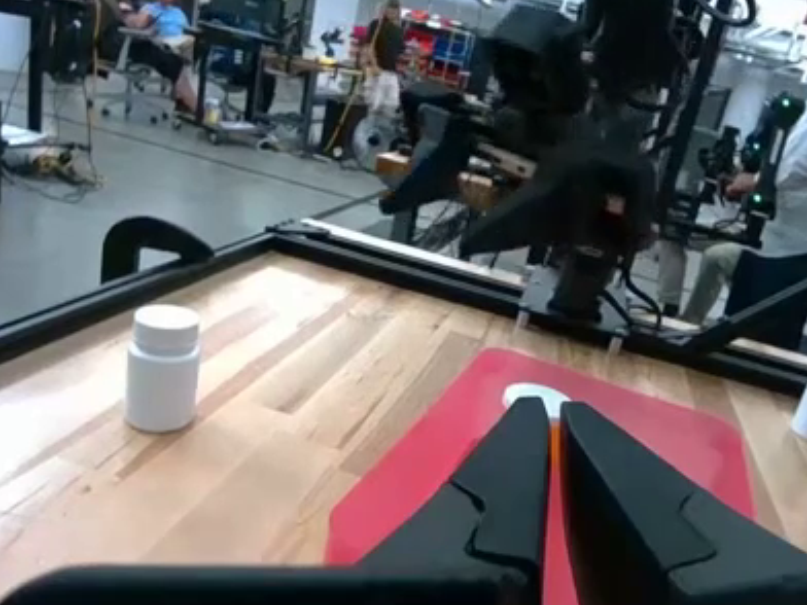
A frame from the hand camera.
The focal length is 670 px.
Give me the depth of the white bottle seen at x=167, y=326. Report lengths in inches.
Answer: The depth is 15.4 inches.
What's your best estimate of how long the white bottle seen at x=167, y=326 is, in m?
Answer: Approximately 0.077 meters.
